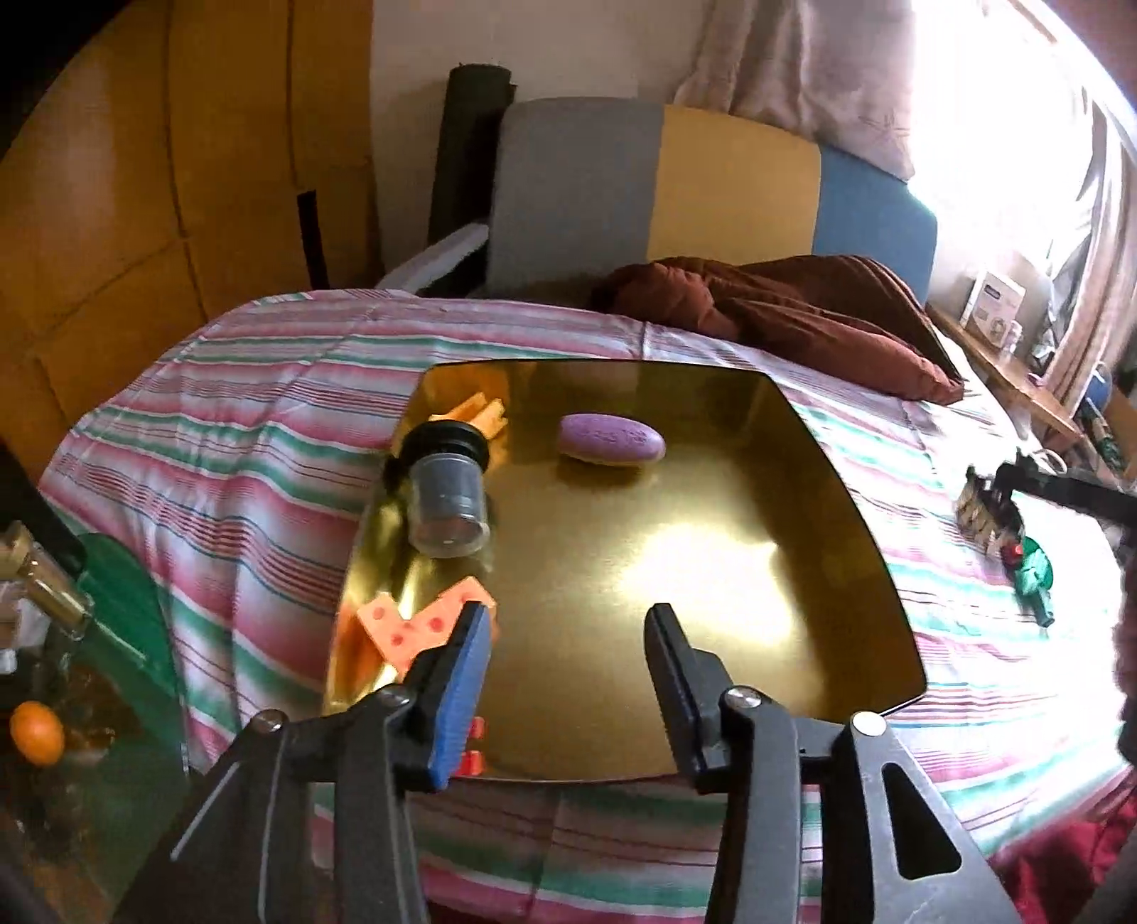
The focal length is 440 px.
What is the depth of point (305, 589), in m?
0.233
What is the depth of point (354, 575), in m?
0.188
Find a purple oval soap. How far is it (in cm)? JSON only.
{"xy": [612, 439], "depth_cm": 29.8}
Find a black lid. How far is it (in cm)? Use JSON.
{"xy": [445, 443], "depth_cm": 24.2}
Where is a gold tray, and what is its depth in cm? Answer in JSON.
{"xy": [818, 569], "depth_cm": 25.3}
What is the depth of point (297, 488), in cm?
29.1
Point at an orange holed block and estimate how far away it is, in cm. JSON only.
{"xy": [420, 626], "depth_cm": 19.0}
